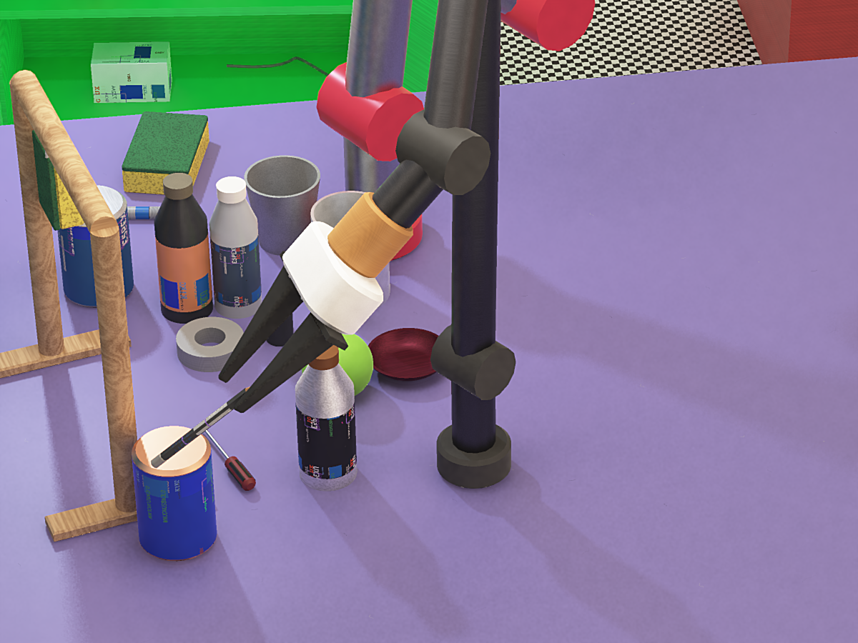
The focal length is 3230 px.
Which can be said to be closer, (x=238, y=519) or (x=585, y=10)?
(x=238, y=519)

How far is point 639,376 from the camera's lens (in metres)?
3.264

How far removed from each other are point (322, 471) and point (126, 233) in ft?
1.294

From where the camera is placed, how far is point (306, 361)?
2.784 m

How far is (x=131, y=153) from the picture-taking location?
354.5 centimetres

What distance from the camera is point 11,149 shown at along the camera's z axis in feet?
11.872

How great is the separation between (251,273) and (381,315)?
0.469 feet

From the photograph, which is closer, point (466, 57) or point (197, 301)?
point (466, 57)

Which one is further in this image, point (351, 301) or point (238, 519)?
point (238, 519)

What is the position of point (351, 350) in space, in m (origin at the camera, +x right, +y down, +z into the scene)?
(-0.077, 0.029, 3.203)

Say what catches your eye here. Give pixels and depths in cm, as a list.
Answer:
- bottle (326, 424): 307.5 cm

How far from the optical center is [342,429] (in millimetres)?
3085

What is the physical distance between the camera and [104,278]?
2921 mm

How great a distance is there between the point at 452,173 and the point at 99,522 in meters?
0.573

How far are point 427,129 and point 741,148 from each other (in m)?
0.923

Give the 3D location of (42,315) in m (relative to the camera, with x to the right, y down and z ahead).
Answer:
(-0.390, -0.006, 3.256)

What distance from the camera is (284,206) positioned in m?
3.393

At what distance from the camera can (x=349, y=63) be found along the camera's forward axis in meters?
3.333
